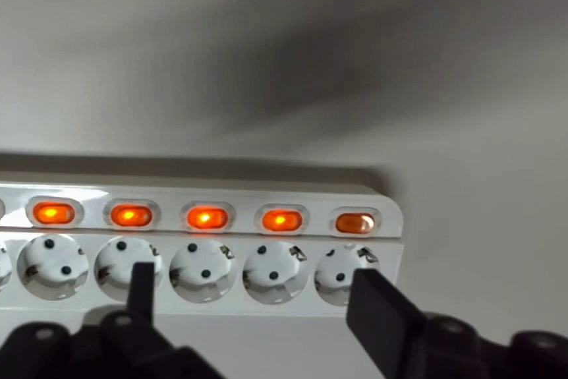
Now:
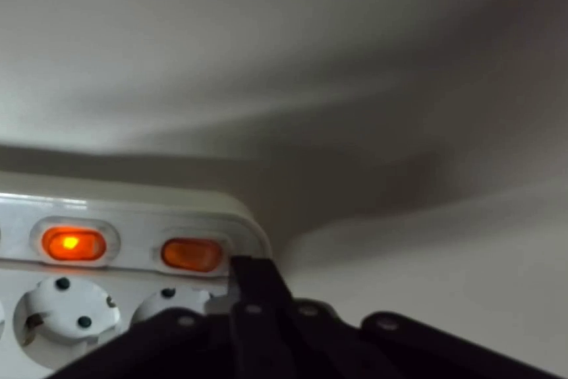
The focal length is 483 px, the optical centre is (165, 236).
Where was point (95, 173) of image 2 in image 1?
[280, 172]
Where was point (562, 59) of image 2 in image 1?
out of view
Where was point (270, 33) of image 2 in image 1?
[396, 74]
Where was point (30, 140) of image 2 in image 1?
[240, 154]
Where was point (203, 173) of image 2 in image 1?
[351, 167]
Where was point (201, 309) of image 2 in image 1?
[366, 254]
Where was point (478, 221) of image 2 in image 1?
[536, 188]
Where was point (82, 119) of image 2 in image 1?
[274, 138]
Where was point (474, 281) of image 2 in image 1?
[536, 230]
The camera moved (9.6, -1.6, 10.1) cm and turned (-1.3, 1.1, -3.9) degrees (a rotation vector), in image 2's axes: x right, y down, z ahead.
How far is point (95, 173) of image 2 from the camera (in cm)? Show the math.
In image 1: (280, 172)
Lens distortion: small
Corrected for the turn = (280, 172) rotated by (1.3, -1.1, 3.9) degrees = (275, 169)
Disparity in x = 275 − 95 = 180 px
Pixels from centre = 275 − 165 = 110 px
Depth = (focal length × move right − pixels from centre × move ahead) ÷ disparity = (483 × 9.6 − 110 × 10.1) ÷ 180 = (4636.8 − 1111) ÷ 180 = 3525.8 ÷ 180 = 19.6 cm
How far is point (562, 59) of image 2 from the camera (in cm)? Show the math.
In image 1: out of view, so can't triangulate
Depth by eye ≈ 19.1 cm
